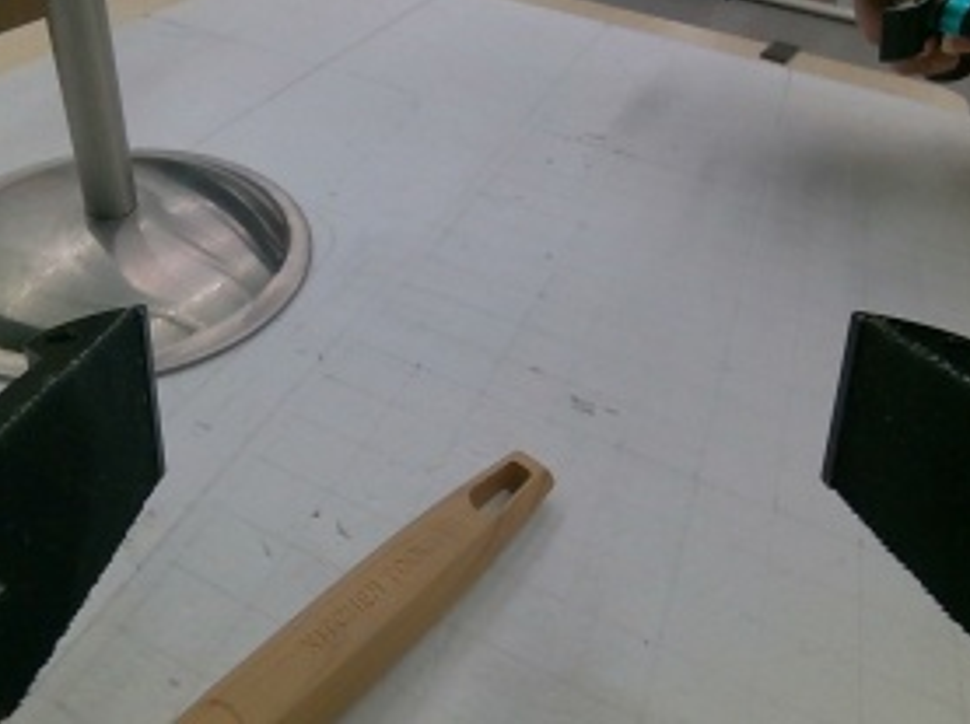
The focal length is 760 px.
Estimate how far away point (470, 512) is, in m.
0.197
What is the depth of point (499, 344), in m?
0.272
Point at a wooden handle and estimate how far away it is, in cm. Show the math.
Location: (320, 662)
Edge pixels: (348, 576), (407, 645)
Span in the image = √((407 - 348)² + (645 - 576)²) = 91 px
True span ≈ 2.0 cm
Depth = focal length · true span / span in the image = 760 · 2.0 / 91 = 16.7 cm
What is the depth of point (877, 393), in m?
0.088
